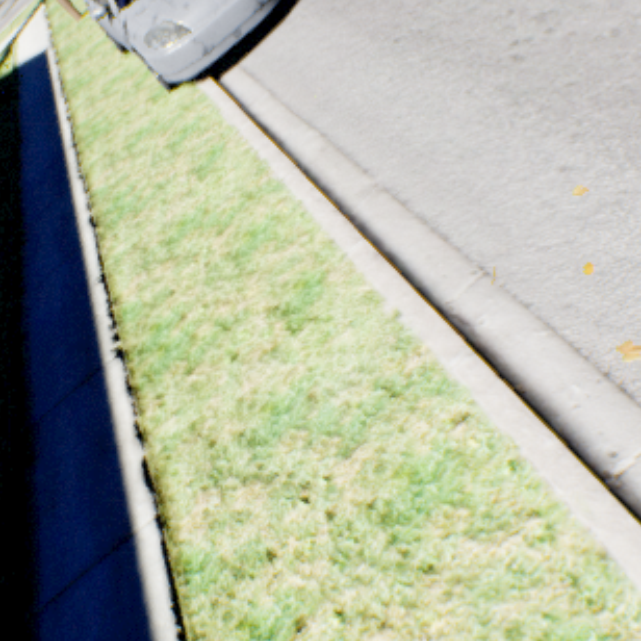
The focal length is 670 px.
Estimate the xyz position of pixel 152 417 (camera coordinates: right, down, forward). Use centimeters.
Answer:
(-123, 70, 473)

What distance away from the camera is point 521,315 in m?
3.75

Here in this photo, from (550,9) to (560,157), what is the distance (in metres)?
1.62

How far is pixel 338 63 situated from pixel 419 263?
3.08m

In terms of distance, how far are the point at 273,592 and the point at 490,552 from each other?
3.63 ft

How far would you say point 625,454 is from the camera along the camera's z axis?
308 centimetres

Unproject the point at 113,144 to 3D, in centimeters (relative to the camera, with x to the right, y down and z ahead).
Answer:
(-278, -235, 846)

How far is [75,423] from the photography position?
523 centimetres

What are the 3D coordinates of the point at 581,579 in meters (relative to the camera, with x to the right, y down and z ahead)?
(0.97, 0.98, 2.77)

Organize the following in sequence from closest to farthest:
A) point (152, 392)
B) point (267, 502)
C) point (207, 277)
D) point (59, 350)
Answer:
point (267, 502) → point (152, 392) → point (207, 277) → point (59, 350)

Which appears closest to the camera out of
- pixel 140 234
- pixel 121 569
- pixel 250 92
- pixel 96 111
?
pixel 121 569

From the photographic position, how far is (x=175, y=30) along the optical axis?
7.36m

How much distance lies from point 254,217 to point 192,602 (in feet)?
10.0

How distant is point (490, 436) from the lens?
330 cm

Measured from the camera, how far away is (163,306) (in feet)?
18.0

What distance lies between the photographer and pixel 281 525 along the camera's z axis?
3.62m

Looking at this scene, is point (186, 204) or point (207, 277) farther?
point (186, 204)

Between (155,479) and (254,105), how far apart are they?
14.2 feet

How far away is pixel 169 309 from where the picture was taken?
543cm

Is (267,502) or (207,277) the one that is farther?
(207,277)

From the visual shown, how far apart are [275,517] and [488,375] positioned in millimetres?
1347

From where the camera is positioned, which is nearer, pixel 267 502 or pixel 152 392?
pixel 267 502

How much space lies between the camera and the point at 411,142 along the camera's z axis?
16.9ft
